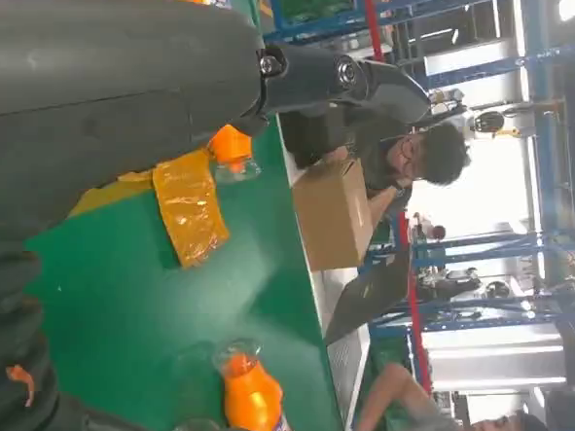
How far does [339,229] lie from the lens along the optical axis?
92.2 cm

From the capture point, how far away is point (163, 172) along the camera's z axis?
1.606 feet

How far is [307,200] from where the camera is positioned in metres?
0.919

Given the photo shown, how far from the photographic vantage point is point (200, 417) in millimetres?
492
